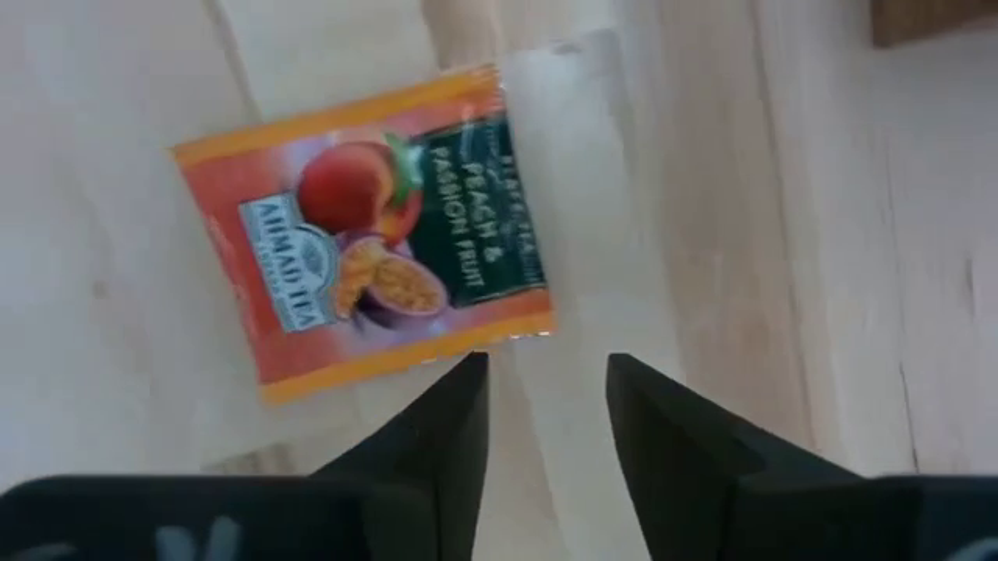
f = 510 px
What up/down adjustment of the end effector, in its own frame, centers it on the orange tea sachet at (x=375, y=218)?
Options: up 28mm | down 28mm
up 28mm
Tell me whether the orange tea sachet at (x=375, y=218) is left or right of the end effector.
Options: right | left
left
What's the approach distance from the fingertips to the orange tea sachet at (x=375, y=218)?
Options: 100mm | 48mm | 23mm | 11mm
23mm
